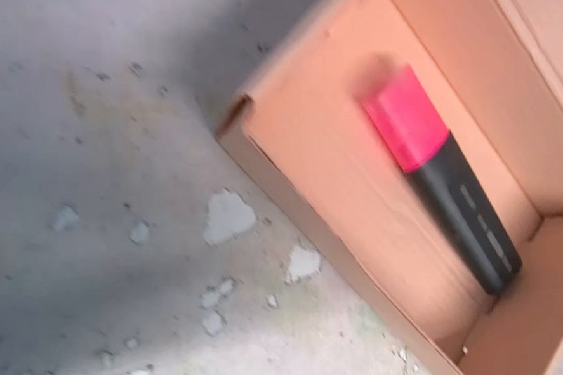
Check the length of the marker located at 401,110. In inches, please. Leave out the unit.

4.2

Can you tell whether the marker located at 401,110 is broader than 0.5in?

Yep

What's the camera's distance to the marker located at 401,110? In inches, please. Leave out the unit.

6.8

